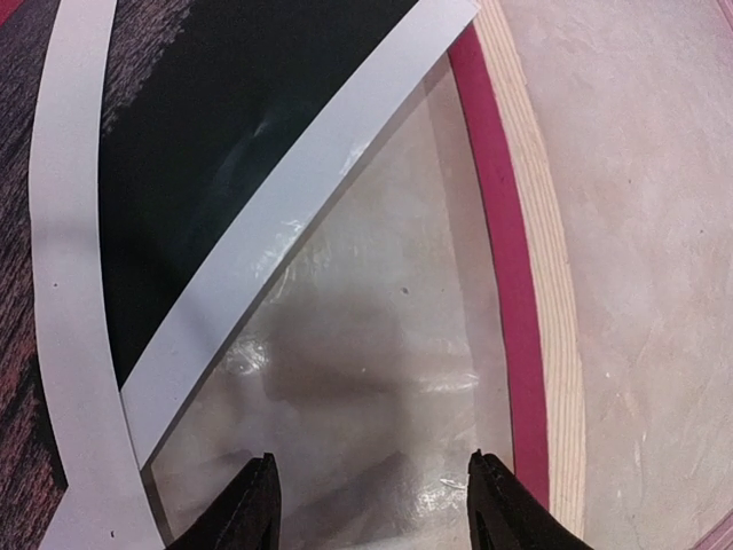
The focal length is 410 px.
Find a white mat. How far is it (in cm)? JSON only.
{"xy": [286, 218], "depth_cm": 9.9}
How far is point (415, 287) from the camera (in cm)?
11.5
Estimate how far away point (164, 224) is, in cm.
9.5
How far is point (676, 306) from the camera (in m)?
0.14
